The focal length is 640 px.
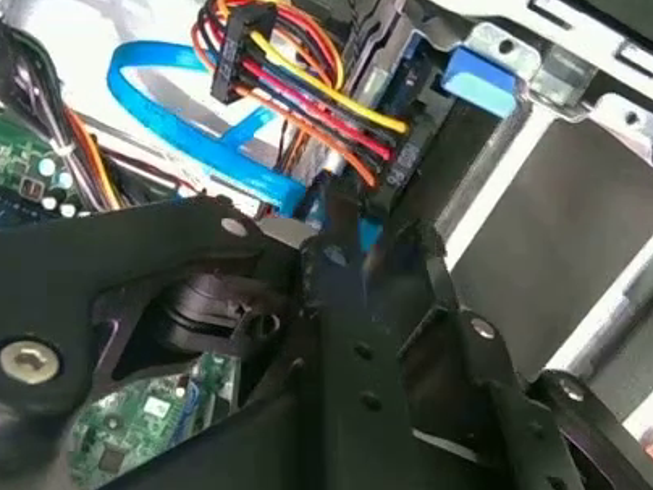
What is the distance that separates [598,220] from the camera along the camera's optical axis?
0.213 meters

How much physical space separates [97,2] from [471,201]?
0.695 feet

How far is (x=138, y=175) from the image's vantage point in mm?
265

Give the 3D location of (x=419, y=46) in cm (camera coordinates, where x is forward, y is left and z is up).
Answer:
(15.9, -2.3, 4.9)

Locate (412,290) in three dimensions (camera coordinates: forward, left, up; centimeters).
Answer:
(13.5, -1.8, -1.0)

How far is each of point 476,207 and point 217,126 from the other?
18.4 cm

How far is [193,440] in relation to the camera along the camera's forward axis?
0.239 feet

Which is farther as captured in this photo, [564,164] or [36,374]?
[564,164]

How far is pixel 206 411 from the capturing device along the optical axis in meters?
0.340

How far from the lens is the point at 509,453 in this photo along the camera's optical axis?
0.084 m

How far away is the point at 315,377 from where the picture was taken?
0.273 feet

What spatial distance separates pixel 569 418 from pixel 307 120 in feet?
0.297

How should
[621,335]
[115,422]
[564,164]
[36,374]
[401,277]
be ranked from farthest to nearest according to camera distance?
[115,422], [564,164], [621,335], [401,277], [36,374]

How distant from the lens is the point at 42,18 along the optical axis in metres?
0.294

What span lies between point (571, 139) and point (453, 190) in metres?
0.118

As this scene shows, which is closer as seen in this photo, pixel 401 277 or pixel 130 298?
pixel 130 298

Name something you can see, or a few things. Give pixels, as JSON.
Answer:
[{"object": "blue flat cable", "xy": [155, 117]}]

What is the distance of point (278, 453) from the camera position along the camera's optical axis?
0.075 m
